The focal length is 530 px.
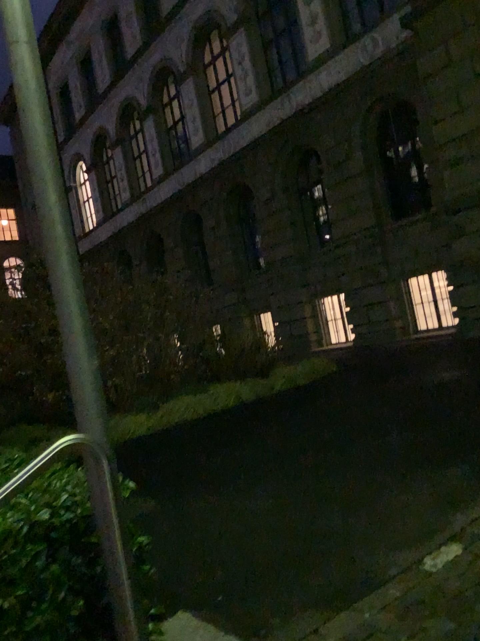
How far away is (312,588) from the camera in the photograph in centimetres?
234

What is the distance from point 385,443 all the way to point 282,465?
900 mm

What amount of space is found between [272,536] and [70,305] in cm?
192

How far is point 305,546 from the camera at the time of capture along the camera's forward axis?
9.29 ft

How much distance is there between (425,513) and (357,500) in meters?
0.51

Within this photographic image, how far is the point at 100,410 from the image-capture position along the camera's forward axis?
1842 millimetres

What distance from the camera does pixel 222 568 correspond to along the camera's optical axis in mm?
2758

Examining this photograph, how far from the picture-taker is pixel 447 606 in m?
2.01

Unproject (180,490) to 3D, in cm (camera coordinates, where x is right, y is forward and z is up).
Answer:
(-50, 455, -151)

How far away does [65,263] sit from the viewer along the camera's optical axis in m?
1.96

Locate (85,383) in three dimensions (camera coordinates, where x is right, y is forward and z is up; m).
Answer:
(-0.56, 1.93, -0.25)

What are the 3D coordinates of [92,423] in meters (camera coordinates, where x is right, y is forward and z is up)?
(-0.48, 1.73, -0.36)

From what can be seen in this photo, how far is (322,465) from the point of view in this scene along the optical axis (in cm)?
433

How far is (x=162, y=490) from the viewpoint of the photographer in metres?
4.67

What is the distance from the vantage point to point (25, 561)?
81.5 inches
